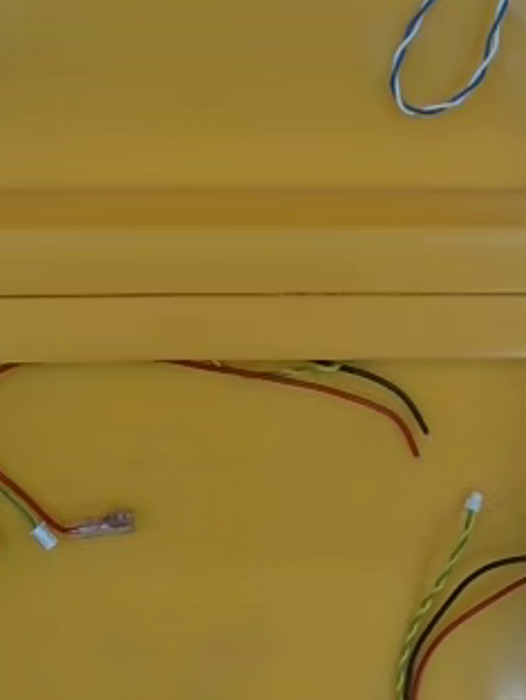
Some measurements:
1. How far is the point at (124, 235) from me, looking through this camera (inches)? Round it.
8 in.
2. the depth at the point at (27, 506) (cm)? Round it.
27 cm.
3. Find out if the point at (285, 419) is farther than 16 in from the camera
No.
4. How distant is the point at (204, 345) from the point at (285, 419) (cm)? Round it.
8 cm.
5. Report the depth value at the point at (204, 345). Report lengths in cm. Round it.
20 cm.
